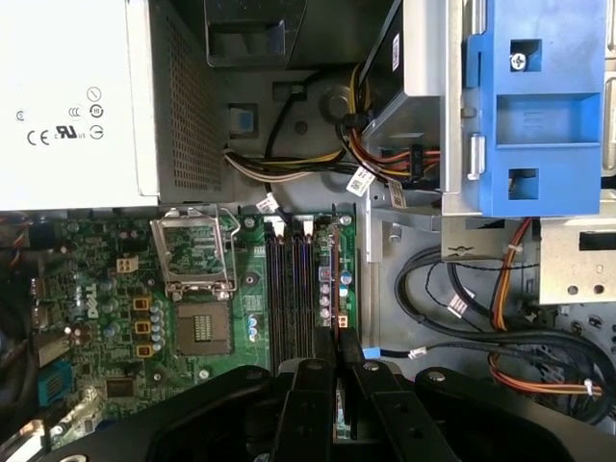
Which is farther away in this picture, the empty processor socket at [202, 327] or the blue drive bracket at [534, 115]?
The empty processor socket sits farther back.
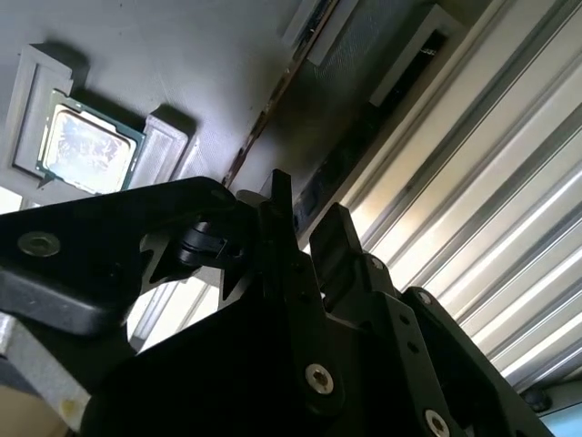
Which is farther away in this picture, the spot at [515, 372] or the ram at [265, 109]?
The spot at [515, 372] sits farther back.
